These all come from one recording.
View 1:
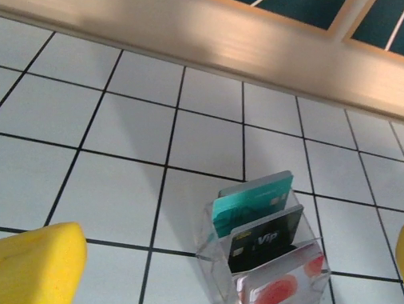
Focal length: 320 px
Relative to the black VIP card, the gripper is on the left.
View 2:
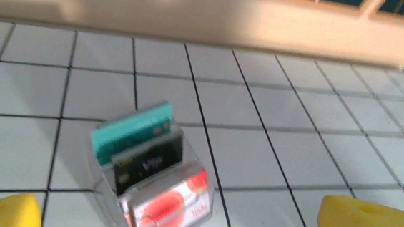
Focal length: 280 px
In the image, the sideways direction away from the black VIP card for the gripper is right.
